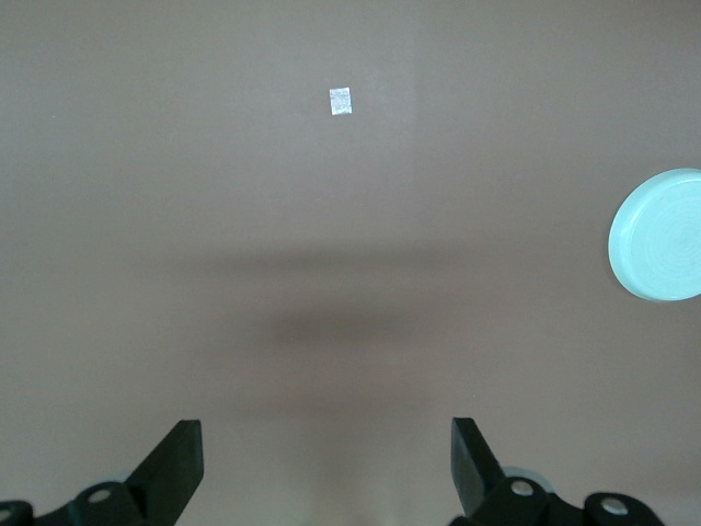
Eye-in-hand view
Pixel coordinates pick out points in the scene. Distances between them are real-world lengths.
[request] What's the distance between pixel (x=331, y=229) and pixel (x=648, y=225)?
[reply] 40.9 centimeters.
[request] what depth is pixel (x=182, y=63) at
[reply] 49.2 centimeters.
[request] What's the camera's distance to pixel (x=644, y=465)?
[reply] 66.0 centimeters.
[request] Could you estimate how far pixel (x=648, y=225) is from the camera?
[reply] 54.2 centimeters.
[request] In this photo, does pixel (x=602, y=239) lie less than 100 centimeters from the point the shot was taken from? True or false?
[reply] True.
[request] What is the Euclidean distance between pixel (x=449, y=320) and pixel (x=602, y=239)?
[reply] 23.1 centimeters.
[request] So how far away from us is pixel (x=331, y=229) in this picture?
[reply] 54.8 centimeters.
